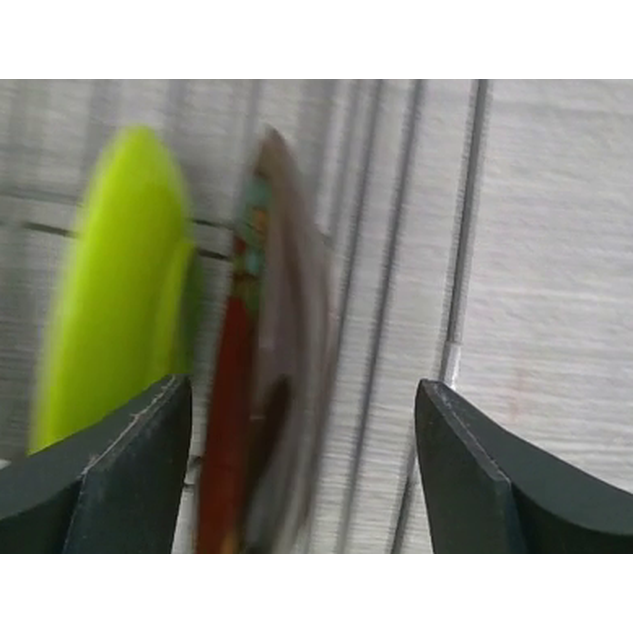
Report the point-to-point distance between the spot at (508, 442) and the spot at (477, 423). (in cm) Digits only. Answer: 1.0
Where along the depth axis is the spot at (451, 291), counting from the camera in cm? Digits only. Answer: 28.3
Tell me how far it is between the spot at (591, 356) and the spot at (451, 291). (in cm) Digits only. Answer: 7.2
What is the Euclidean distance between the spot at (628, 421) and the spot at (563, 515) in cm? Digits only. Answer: 25.2
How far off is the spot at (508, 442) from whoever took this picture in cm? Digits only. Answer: 10.3
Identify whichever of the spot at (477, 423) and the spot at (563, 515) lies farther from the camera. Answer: spot at (477, 423)
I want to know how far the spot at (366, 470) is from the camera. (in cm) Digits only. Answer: 28.5
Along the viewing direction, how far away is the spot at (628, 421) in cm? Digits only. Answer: 29.2
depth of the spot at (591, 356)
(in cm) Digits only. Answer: 28.9
